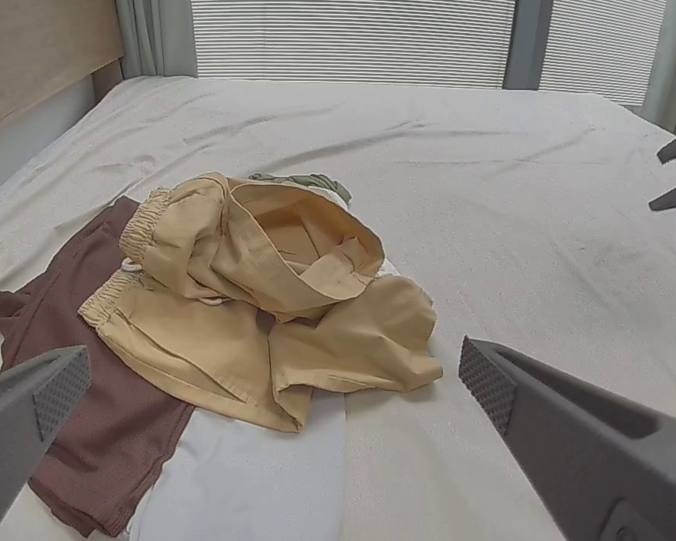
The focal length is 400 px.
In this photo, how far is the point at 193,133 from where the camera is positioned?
0.825 m

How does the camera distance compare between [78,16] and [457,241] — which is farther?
[78,16]

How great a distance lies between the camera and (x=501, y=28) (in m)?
1.378

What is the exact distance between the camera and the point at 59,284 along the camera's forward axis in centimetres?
35.3

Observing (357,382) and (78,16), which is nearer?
(357,382)

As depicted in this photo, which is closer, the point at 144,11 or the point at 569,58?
the point at 144,11

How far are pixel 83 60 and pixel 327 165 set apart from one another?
2.541 feet

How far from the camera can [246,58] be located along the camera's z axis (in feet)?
4.198

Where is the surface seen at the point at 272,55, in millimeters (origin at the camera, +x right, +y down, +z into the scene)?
(-225, -777, 1290)

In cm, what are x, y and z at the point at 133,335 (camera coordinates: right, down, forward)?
(-18.7, 6.9, 35.1)

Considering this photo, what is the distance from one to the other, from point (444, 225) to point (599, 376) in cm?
32.0

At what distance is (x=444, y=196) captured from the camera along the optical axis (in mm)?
716

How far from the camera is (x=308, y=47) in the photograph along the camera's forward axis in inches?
51.02

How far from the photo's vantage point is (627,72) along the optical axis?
4.880 feet

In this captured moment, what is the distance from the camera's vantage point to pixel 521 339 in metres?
0.476

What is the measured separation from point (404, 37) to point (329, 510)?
1493 millimetres

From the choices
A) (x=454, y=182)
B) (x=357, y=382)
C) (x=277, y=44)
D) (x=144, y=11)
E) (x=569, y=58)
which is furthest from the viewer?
(x=569, y=58)

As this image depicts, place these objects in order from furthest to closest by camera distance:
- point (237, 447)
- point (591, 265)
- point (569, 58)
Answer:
point (569, 58), point (591, 265), point (237, 447)

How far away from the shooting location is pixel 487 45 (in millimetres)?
1413

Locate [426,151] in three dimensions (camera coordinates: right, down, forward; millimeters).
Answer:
(202, -255, 859)

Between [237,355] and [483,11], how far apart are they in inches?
62.34

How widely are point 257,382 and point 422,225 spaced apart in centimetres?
38.3

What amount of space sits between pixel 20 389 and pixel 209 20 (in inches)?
58.18
